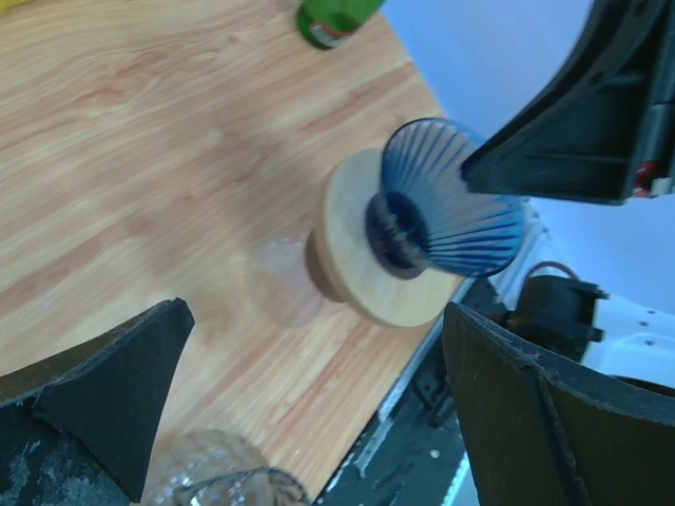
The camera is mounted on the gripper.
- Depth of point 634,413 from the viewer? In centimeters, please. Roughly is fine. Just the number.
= 7
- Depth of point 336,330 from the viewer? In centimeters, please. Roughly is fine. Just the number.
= 43
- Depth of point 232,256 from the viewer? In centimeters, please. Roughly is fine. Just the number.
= 38
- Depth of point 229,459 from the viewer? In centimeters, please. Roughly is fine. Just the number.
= 32
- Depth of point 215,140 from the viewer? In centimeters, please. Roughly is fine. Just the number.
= 40
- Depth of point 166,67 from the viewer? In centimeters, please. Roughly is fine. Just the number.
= 39
